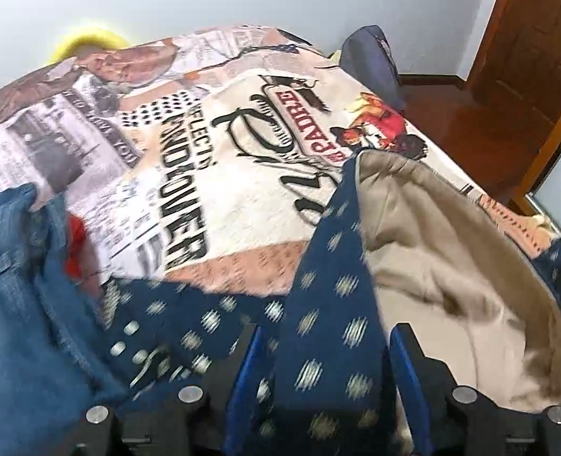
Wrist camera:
- Say the depth of the navy patterned garment @ <328, 333>. [millimetres] Return JSON.
- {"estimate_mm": 144}
- What is the depth value of the printed blanket @ <200, 173> (millimetres)? Return JSON.
- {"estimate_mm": 337}
- For this image, determine the depth of the spot at <258, 347>. [millimetres] Return JSON.
- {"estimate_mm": 105}
